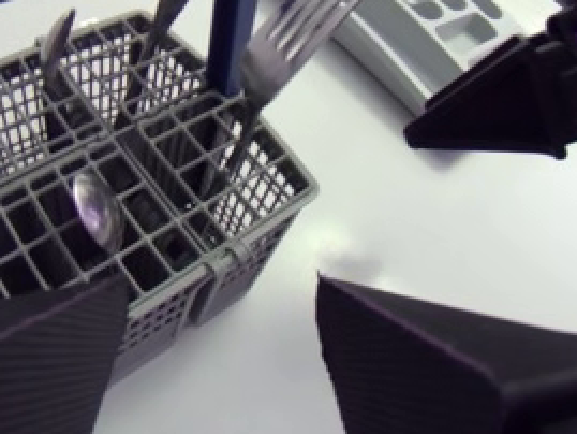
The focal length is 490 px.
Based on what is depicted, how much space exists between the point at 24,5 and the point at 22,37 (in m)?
0.051

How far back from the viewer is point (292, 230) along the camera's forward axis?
0.349m

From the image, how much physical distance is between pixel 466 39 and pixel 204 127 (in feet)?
1.494

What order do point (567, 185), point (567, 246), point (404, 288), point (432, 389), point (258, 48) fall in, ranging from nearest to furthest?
point (432, 389) → point (258, 48) → point (404, 288) → point (567, 246) → point (567, 185)

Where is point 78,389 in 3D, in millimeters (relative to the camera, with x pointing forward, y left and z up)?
(78, 37, -32)

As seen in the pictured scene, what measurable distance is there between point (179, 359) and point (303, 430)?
0.087m

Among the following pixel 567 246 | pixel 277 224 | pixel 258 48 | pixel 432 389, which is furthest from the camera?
pixel 567 246

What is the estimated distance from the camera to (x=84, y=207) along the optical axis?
173 millimetres

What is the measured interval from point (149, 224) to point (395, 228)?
0.234 m

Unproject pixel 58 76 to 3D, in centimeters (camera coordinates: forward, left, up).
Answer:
(20.6, 10.9, 6.6)

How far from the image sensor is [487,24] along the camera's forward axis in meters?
0.536

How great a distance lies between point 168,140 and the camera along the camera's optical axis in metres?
0.209

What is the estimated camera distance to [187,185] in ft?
0.682

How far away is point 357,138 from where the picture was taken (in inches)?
16.35

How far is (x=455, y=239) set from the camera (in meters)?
0.390

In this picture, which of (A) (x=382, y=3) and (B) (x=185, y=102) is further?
(A) (x=382, y=3)

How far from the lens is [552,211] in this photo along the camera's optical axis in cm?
44.9

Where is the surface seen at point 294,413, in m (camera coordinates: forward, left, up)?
(0.282, -0.006, -0.121)

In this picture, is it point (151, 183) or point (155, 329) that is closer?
point (151, 183)

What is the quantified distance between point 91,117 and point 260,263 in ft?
0.388

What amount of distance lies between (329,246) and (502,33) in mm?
387

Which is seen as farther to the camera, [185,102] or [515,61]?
[185,102]

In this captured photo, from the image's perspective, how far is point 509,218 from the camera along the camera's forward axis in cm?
42.3
